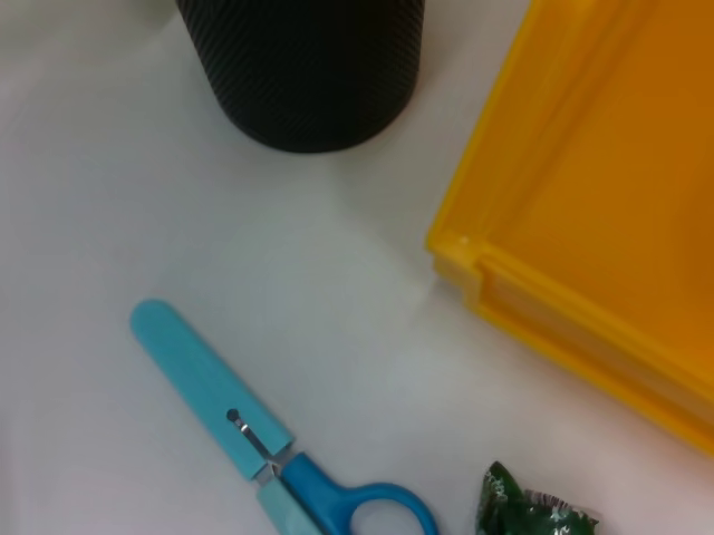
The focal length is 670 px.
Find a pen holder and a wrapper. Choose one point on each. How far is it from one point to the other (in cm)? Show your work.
Pen holder: at (302, 67), depth ≈ 20.1 cm
Wrapper: at (524, 507), depth ≈ 19.0 cm
Offset in the image plane ≈ 14.1 cm
Depth offset = 20.1 - 19.0 = 1.1 cm
Distance = √(offset in the image plane² + depth offset²) = √(14.1² + 1.1²) = 14.1 cm
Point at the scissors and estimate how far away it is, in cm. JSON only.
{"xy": [269, 447], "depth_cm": 20.7}
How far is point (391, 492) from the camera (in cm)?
20.2
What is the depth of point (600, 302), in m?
0.223
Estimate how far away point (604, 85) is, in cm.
24.5
